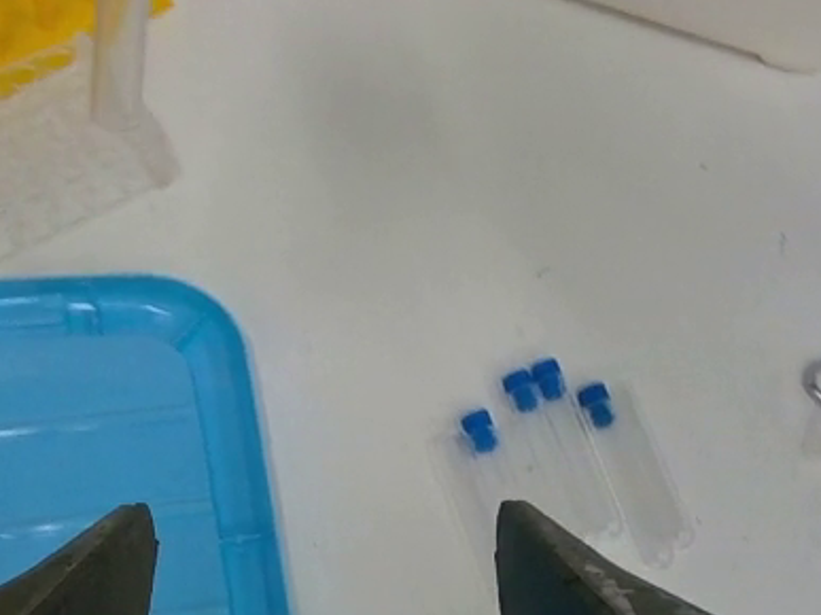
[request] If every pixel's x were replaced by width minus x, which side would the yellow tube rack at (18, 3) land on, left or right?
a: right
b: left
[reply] a
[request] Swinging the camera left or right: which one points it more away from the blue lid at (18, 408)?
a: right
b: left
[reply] a
